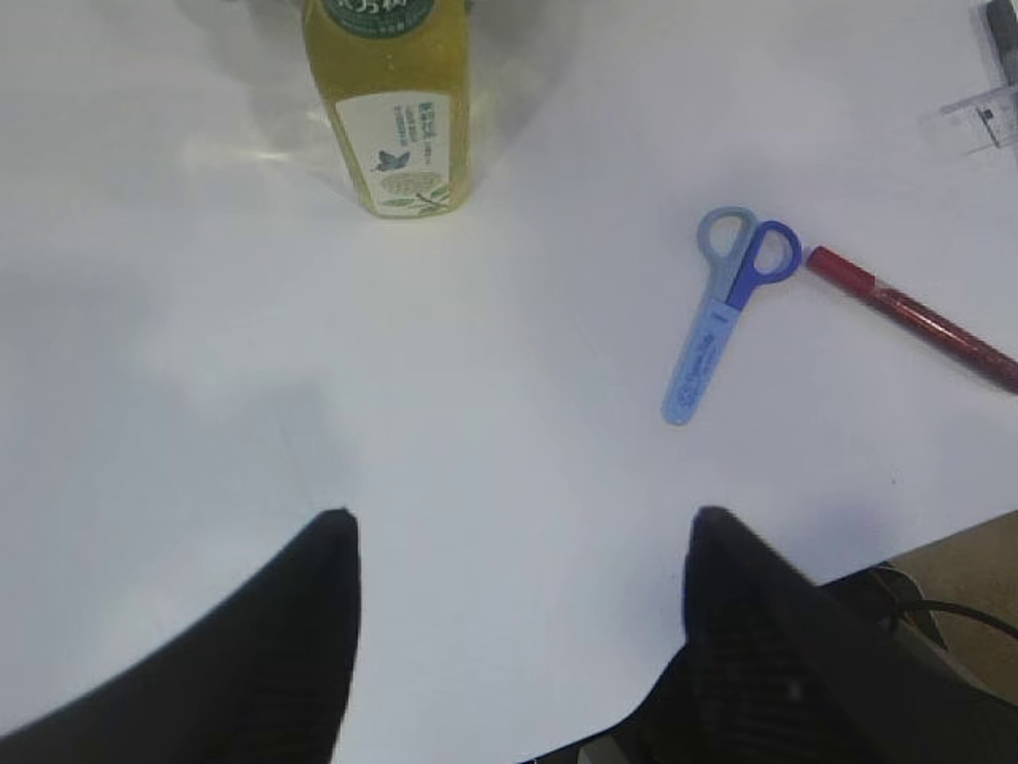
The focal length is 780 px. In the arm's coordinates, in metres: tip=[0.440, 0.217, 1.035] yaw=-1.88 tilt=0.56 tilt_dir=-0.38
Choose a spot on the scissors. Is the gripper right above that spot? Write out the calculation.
Scissors: pixel (737, 274)
Where the gripper would land: (490, 526)
Offset right in the image ~ 0.127 m
Offset up in the image ~ 0.130 m
Image right, in the arm's axes = (cos(yaw), sin(yaw)) = (cos(-1.88), sin(-1.88)) = (-0.304, -0.953)
Image up, in the arm's axes = (-sin(yaw), cos(yaw)) = (0.953, -0.304)
Move = offset right * image right + offset up * image up = 0.127 * (-0.304, -0.953) + 0.130 * (0.953, -0.304) = (0.085, -0.161) m
Goal = tip + move = (0.440, 0.217) + (0.085, -0.161) = (0.525, 0.056) m
Length of the move = sqrt(0.085**2 + (-0.161)**2) = 0.182 m
Lined up (within 0.02 m)? 0.182 >= 0.02, so no
